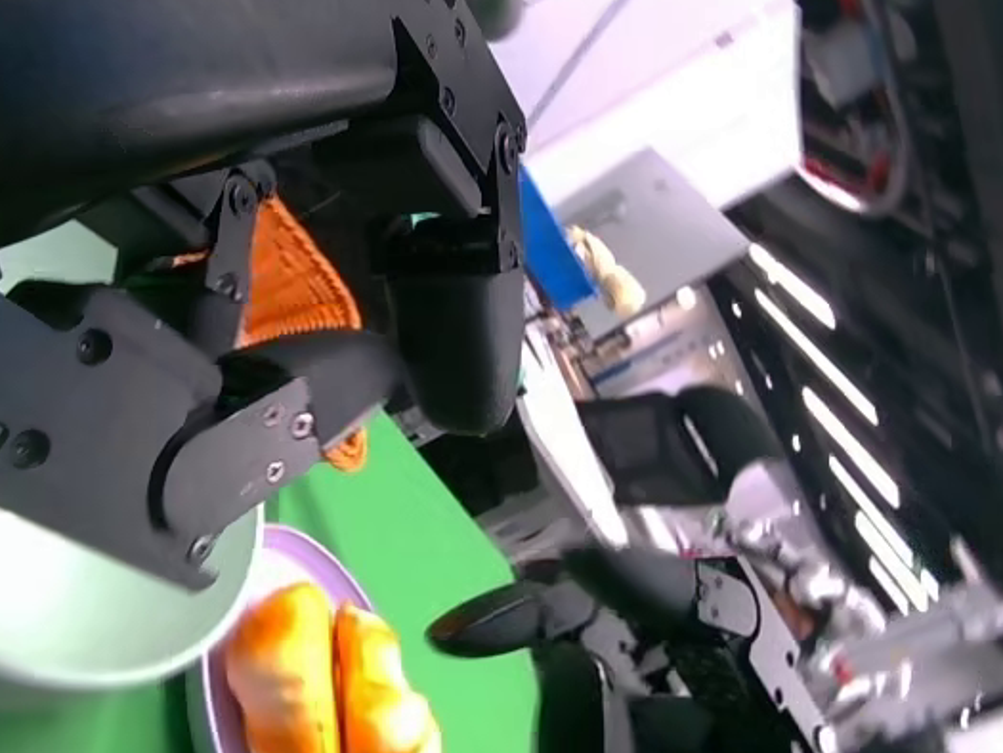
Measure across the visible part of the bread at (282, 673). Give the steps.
Real size ≈ 4.9 cm
Edge pixels: (228, 677), (333, 671)
Apparent size = √((333 - 228)² + (677 - 671)²) = 105 px
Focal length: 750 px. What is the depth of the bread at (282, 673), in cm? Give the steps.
Distance = focal length · real size / apparent size = 750 · 4.9 / 105 = 35.0 cm
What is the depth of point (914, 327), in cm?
432.2
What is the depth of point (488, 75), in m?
0.159
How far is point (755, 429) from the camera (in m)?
1.818
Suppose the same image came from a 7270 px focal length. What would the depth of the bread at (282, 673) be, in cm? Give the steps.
Distance = focal length · real size / apparent size = 7270 · 4.9 / 105 = 339.3 cm
